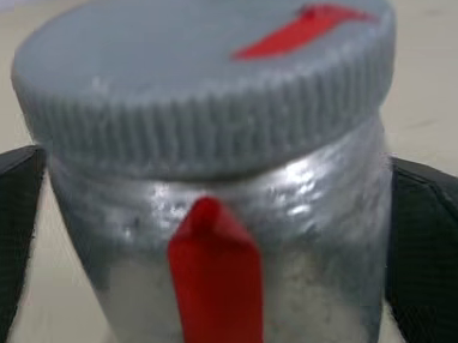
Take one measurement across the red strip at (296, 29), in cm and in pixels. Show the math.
Actual size ≈ 1.5 cm
Opposite edges: (233, 54), (350, 9)
Size in the image = √((350 − 233)² + (54 − 9)²) = 125 px
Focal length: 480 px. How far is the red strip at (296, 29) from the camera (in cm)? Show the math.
Depth = focal length × actual size / size in the image = 480 × 1.5 / 125 = 5.8 cm
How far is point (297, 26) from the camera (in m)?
0.063
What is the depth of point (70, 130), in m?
0.061
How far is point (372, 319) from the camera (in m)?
0.076
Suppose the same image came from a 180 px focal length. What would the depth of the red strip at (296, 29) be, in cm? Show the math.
Depth = focal length × actual size / size in the image = 180 × 1.5 / 125 = 2.2 cm
